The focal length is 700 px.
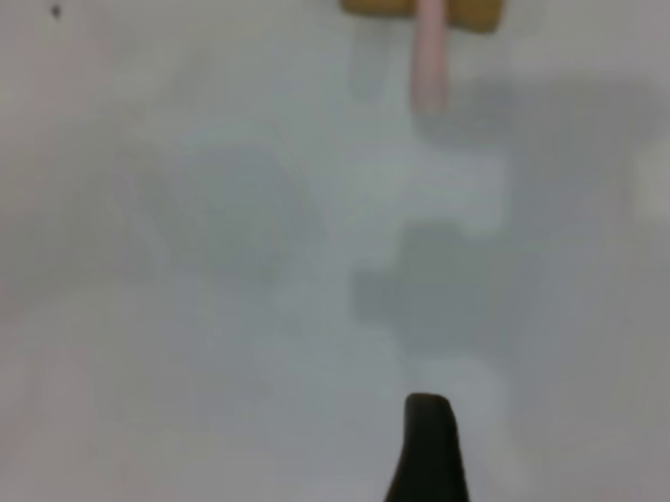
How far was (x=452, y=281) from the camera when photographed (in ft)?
0.82

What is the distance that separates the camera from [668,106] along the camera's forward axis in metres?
0.24

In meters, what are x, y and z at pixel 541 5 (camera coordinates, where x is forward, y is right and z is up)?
(0.239, 0.069, 0.082)

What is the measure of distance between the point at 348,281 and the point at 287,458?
0.228 ft

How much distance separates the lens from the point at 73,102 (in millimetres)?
256

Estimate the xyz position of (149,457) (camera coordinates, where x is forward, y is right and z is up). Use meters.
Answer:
(0.266, -0.069, -0.077)

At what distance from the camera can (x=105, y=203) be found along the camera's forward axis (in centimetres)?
25.8

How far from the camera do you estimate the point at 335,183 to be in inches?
9.82

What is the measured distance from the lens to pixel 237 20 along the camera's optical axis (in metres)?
0.25

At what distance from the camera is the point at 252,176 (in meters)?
0.25

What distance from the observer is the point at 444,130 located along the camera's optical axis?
0.813 ft

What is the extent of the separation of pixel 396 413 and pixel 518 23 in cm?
14.3

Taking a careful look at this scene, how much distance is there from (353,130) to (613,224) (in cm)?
9.4

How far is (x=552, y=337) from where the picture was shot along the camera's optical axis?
0.25 meters

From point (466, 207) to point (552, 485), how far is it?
0.341ft

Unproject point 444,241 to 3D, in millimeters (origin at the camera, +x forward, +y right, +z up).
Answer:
(248, 38, 3)

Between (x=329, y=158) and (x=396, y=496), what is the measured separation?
0.561 feet

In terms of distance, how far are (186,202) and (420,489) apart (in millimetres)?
182
